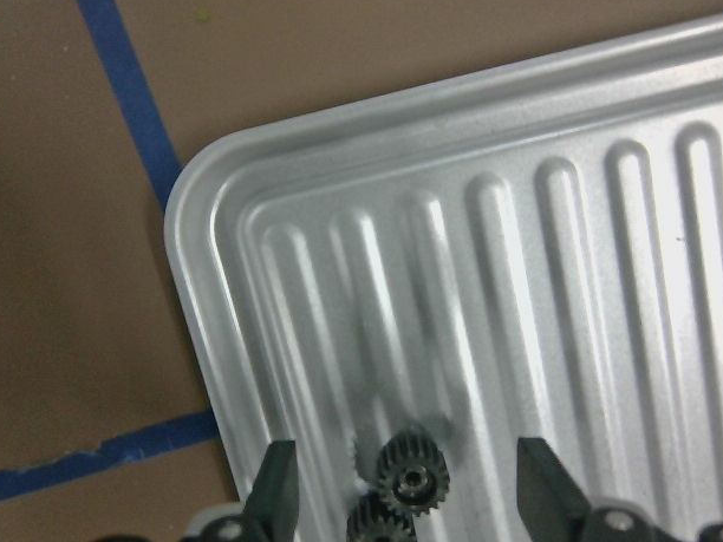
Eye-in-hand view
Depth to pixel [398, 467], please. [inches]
6.3 inches
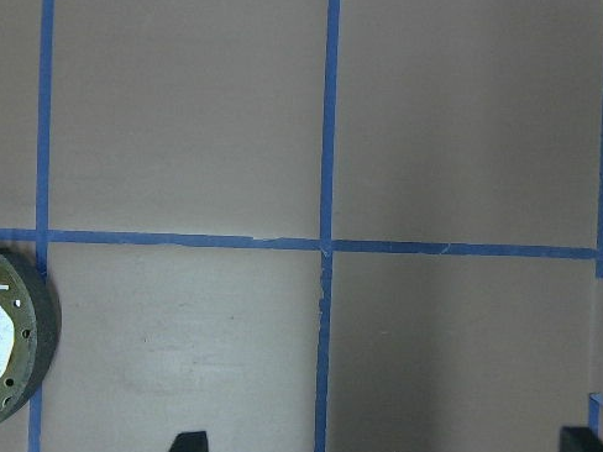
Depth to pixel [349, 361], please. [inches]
19.4 inches
